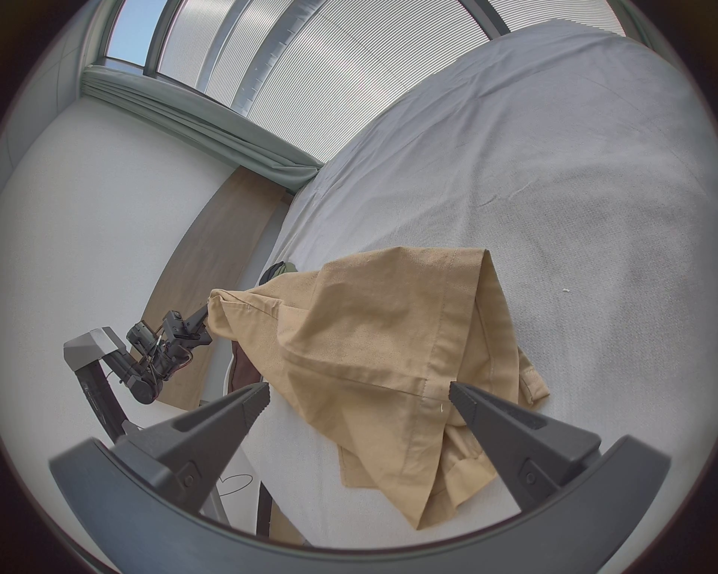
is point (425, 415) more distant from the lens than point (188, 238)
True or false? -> False.
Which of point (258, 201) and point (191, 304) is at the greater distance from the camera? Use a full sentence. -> In this photo, of point (258, 201) and point (191, 304), the more distant one is point (258, 201).
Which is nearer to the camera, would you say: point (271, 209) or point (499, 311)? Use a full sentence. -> In the comparison between point (271, 209) and point (499, 311), the closer to the camera is point (499, 311).
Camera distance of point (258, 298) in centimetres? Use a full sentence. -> Measured from the camera, point (258, 298) is 24.7 cm away.
